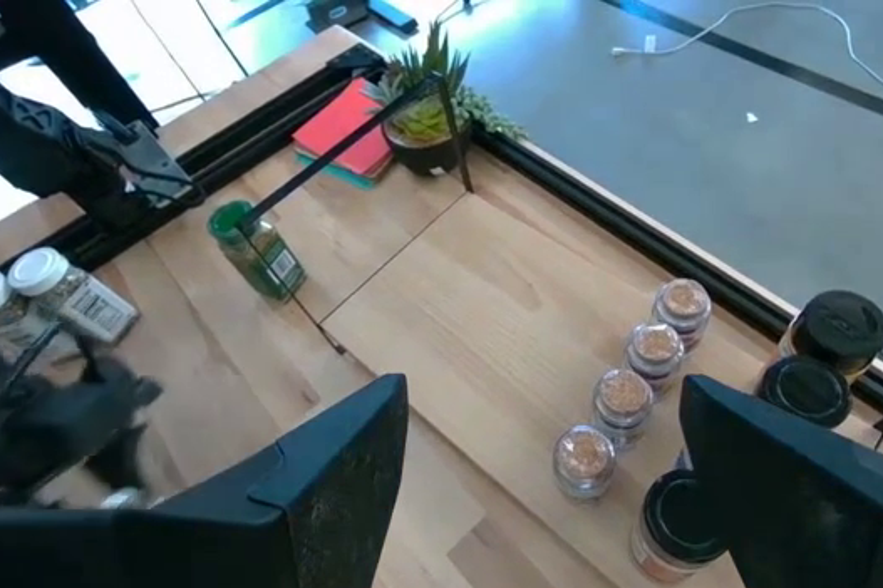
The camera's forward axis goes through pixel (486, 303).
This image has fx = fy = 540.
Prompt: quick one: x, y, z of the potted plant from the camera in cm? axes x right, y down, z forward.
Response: (-8.5, -18.1, 57.3)

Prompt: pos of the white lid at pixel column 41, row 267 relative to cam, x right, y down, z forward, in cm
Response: (-41.3, -3.4, 48.5)

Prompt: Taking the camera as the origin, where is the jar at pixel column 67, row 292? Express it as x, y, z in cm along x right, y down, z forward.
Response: (-39.8, -1.1, 49.6)

